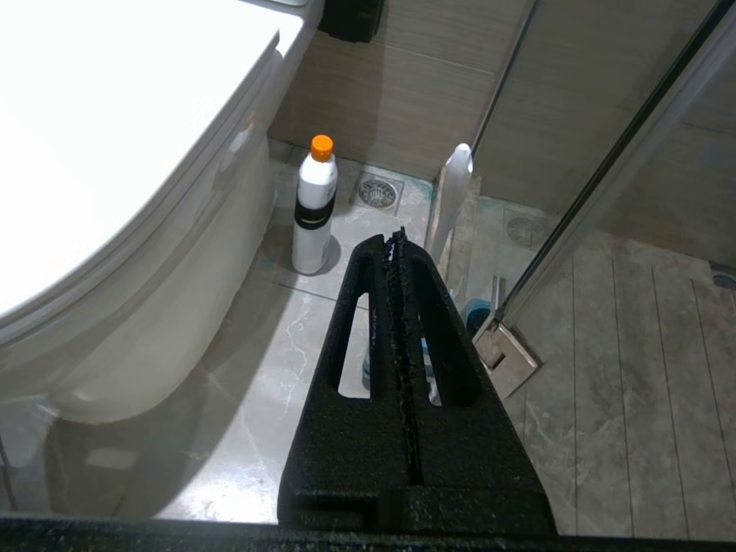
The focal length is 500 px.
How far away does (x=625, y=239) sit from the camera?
3.465 feet

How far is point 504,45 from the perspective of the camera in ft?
2.75

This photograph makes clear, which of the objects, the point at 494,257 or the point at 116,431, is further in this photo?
the point at 494,257

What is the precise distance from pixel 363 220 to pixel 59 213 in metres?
0.67

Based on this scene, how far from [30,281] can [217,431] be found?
1.450 feet

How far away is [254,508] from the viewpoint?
26.31 inches

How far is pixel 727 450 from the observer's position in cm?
81.6

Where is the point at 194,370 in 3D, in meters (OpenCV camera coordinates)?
(-0.271, 0.146, 0.755)

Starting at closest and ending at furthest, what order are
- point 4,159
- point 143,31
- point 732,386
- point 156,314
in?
point 4,159 < point 143,31 < point 156,314 < point 732,386

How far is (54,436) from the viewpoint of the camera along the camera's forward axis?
0.67 metres

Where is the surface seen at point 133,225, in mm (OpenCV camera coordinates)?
(-185, -40, 379)

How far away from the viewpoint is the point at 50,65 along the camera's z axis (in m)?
0.46

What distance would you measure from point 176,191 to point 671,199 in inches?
36.54

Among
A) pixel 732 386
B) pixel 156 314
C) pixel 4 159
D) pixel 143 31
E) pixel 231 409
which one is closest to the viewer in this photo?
pixel 4 159

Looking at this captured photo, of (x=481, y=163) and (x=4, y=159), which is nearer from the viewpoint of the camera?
(x=4, y=159)

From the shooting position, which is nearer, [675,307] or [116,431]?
[116,431]

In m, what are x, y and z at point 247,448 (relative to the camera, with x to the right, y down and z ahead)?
(-0.177, 0.248, 0.709)

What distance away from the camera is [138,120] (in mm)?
436

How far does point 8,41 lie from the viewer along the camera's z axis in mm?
478

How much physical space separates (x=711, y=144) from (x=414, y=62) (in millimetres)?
528

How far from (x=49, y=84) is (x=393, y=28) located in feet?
1.90

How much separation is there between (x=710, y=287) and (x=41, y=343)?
1126 mm

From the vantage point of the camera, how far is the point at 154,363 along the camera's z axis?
663 mm
